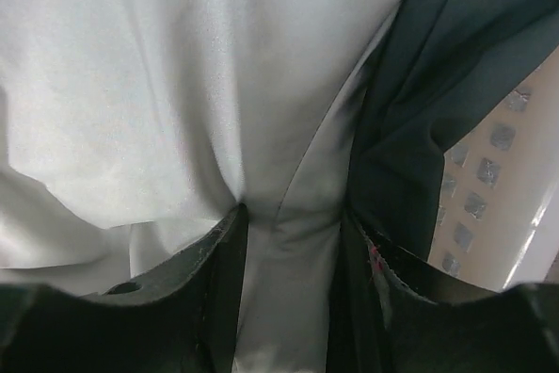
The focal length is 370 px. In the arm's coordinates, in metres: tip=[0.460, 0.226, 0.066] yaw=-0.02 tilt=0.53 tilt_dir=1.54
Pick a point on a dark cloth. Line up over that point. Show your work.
Dark cloth: at (494, 6)
Going straight down, the gripper lands at: (294, 216)
Offset right in the picture ~ 0.058 m
Offset up in the picture ~ 0.077 m
Picture right, in the arm's axes = (cos(yaw), sin(yaw)) = (cos(-0.02), sin(-0.02)) = (1.000, -0.020)
Picture up, in the arm's axes = (-sin(yaw), cos(yaw)) = (0.020, 1.000)
Move = offset right * picture right + offset up * picture up = 0.058 * (1.000, -0.020) + 0.077 * (0.020, 1.000) = (0.060, 0.076) m
Goal = tip + move = (0.460, 0.226) + (0.060, 0.076) = (0.520, 0.302) m
Distance to move = sqrt(0.060**2 + 0.076**2) = 0.097 m
Lined up to begin with (within 0.02 m)? 0.097 >= 0.02, so no
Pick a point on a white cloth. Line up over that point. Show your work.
White cloth: at (181, 73)
Going straight down, the gripper lands at: (294, 216)
Offset right in the picture ~ -0.033 m
Offset up in the picture ~ 0.058 m
Picture right, in the arm's axes = (cos(yaw), sin(yaw)) = (cos(-0.02), sin(-0.02)) = (1.000, -0.020)
Picture up, in the arm's axes = (-sin(yaw), cos(yaw)) = (0.020, 1.000)
Move = offset right * picture right + offset up * picture up = -0.033 * (1.000, -0.020) + 0.058 * (0.020, 1.000) = (-0.032, 0.059) m
Goal = tip + move = (0.460, 0.226) + (-0.032, 0.059) = (0.428, 0.285) m
Distance to move = sqrt((-0.032)**2 + 0.059**2) = 0.067 m
Lined up to begin with (within 0.02 m)? 0.067 >= 0.02, so no
